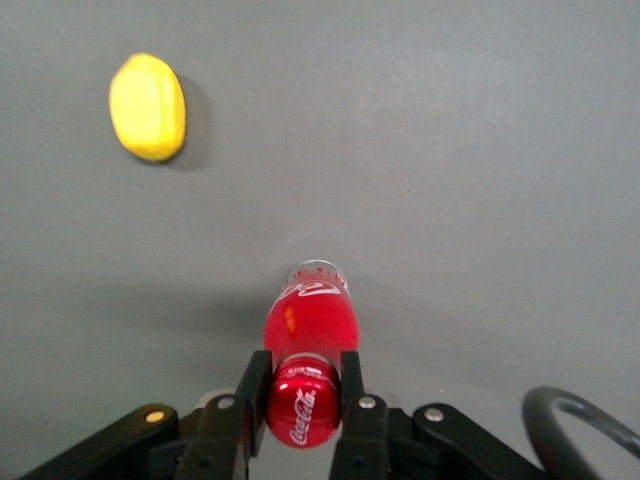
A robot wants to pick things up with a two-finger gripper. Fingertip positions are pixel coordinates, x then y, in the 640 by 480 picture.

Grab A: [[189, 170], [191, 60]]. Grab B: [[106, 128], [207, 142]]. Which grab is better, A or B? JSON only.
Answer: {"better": "B", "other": "slips"}

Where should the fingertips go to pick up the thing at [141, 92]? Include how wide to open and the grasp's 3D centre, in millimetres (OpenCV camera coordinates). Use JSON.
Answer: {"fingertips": [[157, 166], [162, 56]], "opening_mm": 90, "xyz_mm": [-139, -107, 323]}

